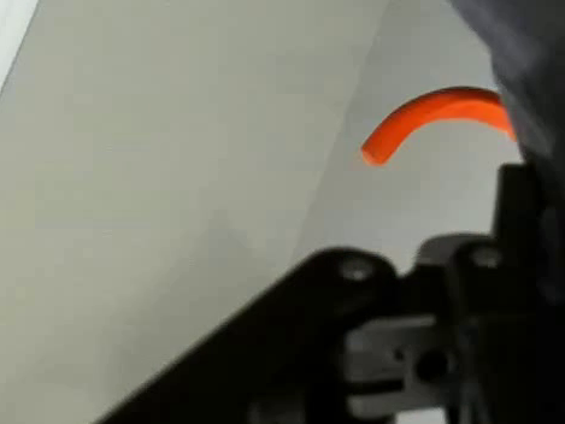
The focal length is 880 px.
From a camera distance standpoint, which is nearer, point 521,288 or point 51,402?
point 521,288

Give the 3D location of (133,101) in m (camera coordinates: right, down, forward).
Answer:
(-0.254, -0.192, 1.557)

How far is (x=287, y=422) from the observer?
0.334 ft

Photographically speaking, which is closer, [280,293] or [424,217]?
[280,293]

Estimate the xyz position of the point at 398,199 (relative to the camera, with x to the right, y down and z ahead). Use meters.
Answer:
(0.177, -0.019, 1.337)

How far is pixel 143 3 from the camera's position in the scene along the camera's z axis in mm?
1554

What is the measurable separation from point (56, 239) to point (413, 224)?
626 mm

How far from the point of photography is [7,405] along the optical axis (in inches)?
60.29

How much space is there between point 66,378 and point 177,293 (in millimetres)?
224

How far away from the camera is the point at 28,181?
5.016 ft

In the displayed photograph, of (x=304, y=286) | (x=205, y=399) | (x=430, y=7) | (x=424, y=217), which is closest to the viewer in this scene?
(x=205, y=399)

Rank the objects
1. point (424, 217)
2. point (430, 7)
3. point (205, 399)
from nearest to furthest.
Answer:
point (205, 399)
point (424, 217)
point (430, 7)

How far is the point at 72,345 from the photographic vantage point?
61.06 inches

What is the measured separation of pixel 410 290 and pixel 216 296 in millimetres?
1493

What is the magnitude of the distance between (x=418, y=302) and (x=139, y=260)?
147.1 cm

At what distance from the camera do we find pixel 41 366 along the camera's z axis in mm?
1540

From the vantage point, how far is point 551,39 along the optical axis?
116 millimetres

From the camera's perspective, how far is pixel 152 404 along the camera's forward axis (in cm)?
10.0

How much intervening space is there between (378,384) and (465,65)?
3.993 feet

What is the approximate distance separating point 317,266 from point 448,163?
3.715 ft

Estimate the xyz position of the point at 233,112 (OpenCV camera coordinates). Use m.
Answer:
(-0.086, -0.179, 1.593)

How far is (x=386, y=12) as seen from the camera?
1626 millimetres
